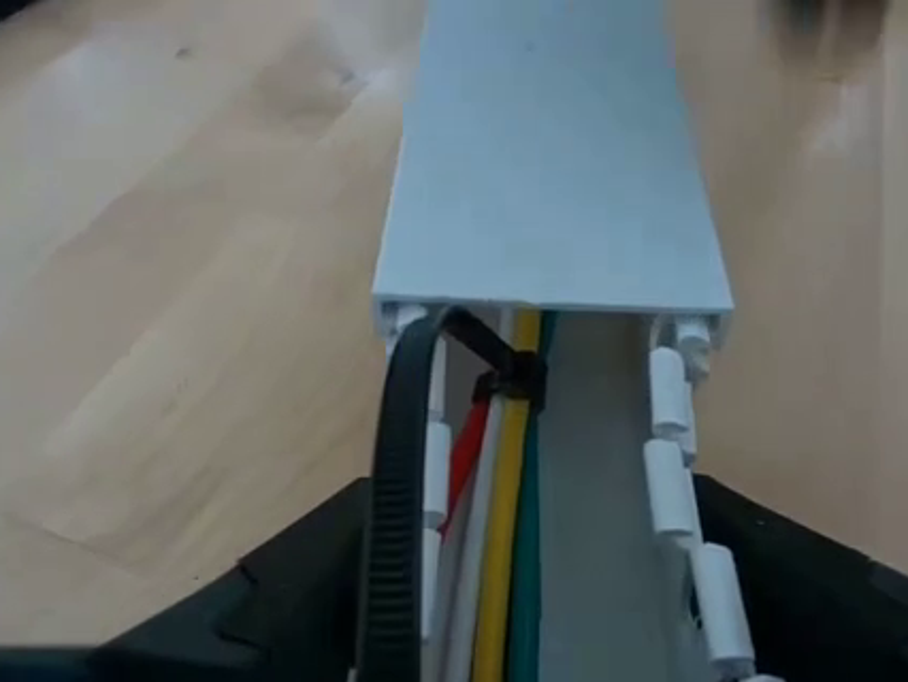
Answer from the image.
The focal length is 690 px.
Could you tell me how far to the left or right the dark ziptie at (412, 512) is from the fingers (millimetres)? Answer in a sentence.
The horizontal offset in the image from the tool tip to the dark ziptie at (412, 512) is 16 millimetres to the left.
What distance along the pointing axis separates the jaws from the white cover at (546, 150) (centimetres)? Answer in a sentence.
The forward offset of the white cover at (546, 150) from the gripper's fingertips along the tool axis is 2.7 centimetres.
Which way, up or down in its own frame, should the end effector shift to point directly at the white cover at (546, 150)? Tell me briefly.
The gripper should go up.
